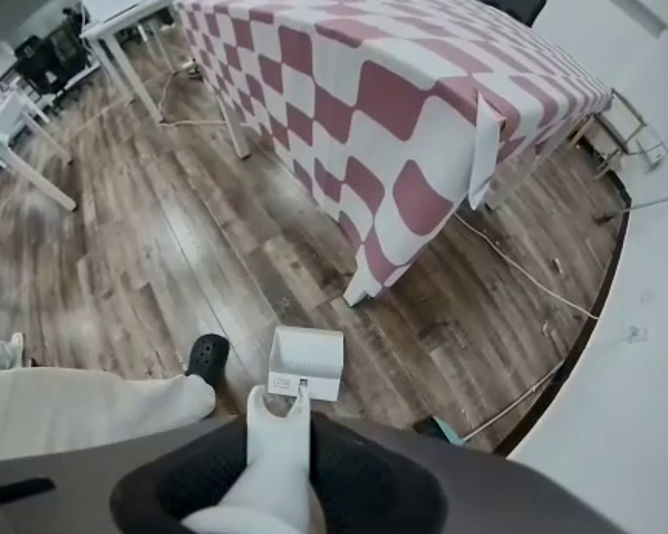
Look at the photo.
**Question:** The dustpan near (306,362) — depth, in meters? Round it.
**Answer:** 0.73 m.

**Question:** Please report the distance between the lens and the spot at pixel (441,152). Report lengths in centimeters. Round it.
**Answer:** 21 cm.

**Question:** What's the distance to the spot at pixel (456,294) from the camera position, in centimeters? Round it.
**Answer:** 91 cm.

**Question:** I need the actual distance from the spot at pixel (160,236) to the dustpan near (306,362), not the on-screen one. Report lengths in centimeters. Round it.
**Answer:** 87 cm.

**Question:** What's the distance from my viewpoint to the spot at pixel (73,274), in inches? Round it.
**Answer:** 30 in.

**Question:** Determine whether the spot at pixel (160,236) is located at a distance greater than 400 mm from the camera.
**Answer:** Yes.

